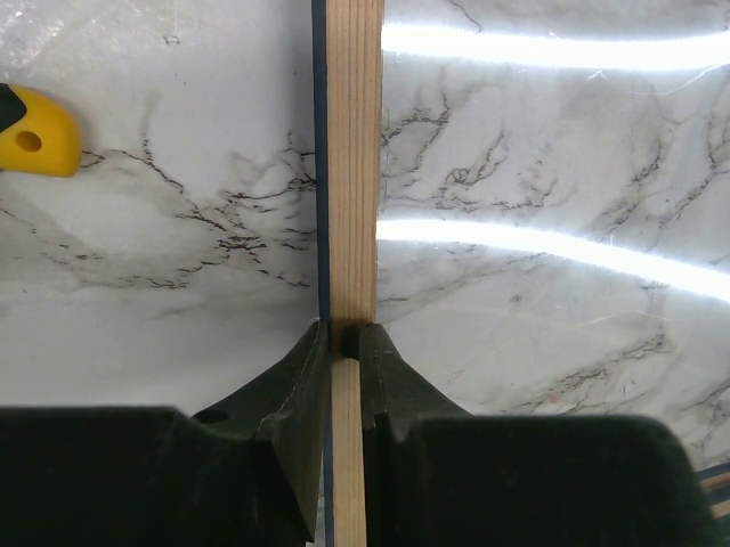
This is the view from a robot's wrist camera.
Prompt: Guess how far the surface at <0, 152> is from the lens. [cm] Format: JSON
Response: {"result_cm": 10.5}

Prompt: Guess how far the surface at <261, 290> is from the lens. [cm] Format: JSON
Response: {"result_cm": 15.4}

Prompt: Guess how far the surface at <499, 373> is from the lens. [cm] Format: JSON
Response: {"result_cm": 20.5}

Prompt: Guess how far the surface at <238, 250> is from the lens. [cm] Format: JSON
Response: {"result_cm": 14.6}

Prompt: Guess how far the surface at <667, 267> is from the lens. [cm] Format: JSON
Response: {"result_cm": 21.4}

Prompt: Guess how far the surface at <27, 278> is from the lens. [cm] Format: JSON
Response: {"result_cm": 13.0}

